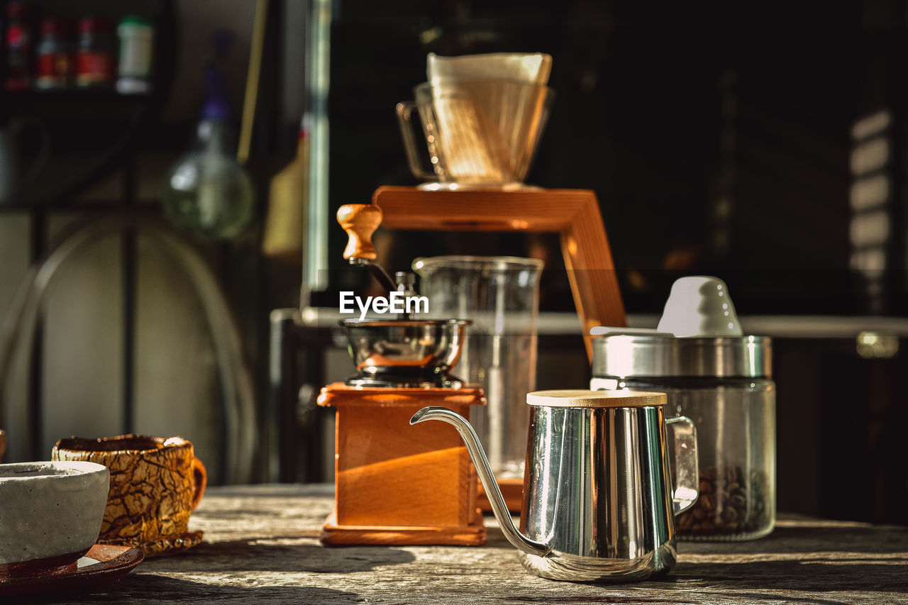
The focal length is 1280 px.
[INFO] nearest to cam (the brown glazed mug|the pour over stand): the brown glazed mug
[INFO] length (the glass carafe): 15 cm
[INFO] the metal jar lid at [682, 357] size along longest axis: 11 cm
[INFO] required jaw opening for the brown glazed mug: 9 cm
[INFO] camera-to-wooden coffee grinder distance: 78 cm
